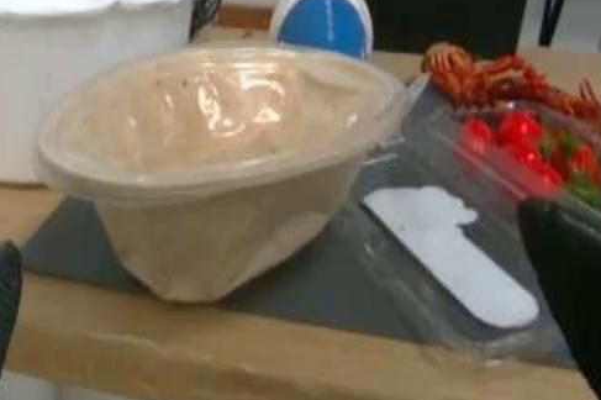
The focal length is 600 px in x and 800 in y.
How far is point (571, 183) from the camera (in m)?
0.371
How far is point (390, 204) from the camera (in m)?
0.373
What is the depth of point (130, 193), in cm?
22.3
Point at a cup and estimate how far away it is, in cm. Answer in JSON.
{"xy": [323, 15], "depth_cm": 47.4}
